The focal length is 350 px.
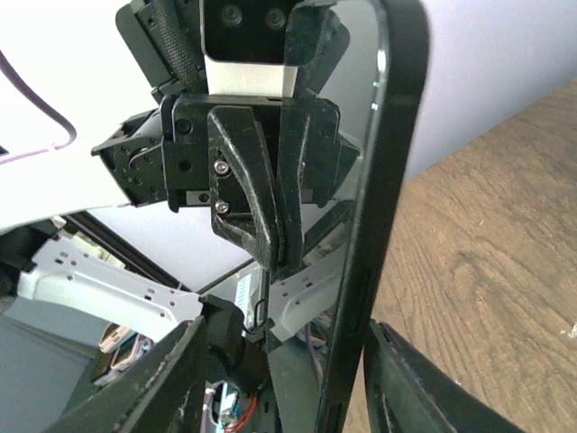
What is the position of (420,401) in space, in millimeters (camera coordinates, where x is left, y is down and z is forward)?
(-22, 31, 59)

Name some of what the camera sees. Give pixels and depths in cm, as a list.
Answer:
- case (365, 226): 6.5 cm

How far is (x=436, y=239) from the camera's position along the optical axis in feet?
1.59

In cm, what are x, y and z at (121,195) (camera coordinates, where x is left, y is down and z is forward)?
(13.6, -1.7, 28.8)

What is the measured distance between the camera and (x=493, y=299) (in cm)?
37.5

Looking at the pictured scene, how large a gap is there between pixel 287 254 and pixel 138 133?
20.6 centimetres

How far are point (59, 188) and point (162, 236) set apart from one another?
47.5 centimetres

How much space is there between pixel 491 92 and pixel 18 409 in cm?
345.3

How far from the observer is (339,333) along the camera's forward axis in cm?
7.9

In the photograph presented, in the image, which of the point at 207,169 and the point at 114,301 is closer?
the point at 207,169

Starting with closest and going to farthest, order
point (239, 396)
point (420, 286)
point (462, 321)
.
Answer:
1. point (462, 321)
2. point (420, 286)
3. point (239, 396)

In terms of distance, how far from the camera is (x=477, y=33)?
546 mm

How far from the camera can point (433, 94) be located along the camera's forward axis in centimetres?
59.8

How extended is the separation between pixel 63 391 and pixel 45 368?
0.24 meters

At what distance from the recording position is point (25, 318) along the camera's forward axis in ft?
9.10

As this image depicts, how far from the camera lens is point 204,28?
151mm

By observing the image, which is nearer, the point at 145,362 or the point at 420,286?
the point at 145,362

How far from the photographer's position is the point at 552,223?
0.39 meters
